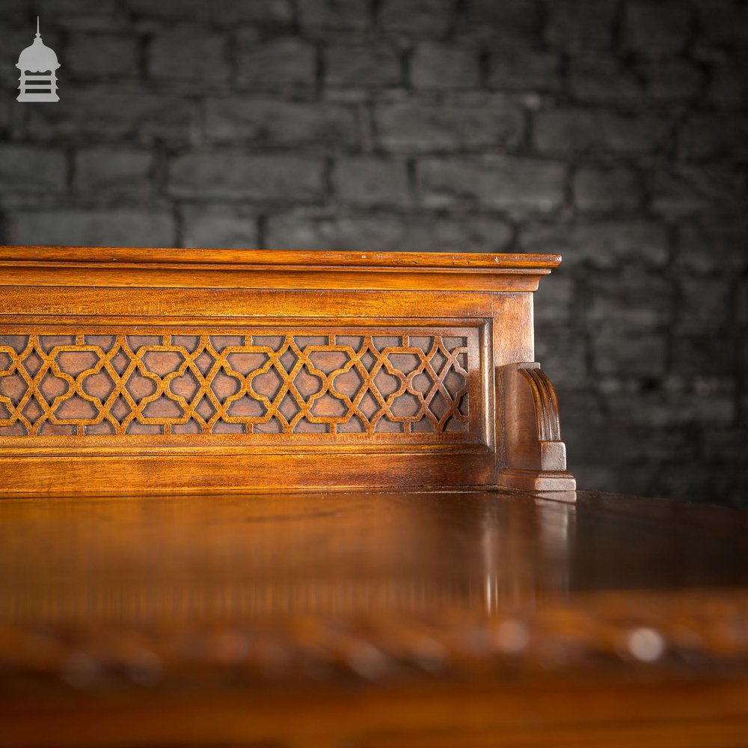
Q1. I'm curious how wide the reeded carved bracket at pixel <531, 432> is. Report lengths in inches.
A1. 2.3 inches

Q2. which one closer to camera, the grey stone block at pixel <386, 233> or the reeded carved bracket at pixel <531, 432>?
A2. The reeded carved bracket

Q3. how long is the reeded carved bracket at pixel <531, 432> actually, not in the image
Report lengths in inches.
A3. 5.2 inches

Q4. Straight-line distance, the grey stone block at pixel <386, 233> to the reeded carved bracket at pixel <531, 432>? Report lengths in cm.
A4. 56.5 centimeters

